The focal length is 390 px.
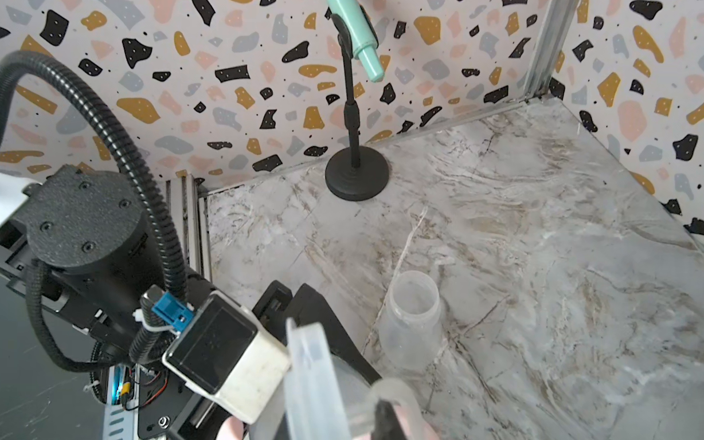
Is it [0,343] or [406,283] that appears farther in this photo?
[0,343]

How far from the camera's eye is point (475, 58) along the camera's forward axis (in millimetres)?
738

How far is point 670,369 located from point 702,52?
1.265 ft

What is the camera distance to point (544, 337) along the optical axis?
1.702ft

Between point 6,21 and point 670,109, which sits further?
point 670,109

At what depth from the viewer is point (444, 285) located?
56.9cm

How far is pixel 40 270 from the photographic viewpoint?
0.187 meters

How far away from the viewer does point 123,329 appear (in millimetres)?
208

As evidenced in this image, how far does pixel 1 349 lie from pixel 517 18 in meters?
0.979

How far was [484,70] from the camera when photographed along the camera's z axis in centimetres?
76.5

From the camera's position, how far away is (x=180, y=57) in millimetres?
571

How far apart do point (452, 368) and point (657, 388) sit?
237 mm

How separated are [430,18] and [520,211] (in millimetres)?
338

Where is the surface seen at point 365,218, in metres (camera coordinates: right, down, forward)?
(0.021, -0.003, 0.644)

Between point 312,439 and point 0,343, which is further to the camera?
point 0,343

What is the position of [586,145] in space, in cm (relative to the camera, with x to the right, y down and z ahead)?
(41.8, -12.5, 70.0)

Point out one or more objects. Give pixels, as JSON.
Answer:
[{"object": "clear teat", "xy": [317, 405]}]

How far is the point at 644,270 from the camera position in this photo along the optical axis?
562 millimetres
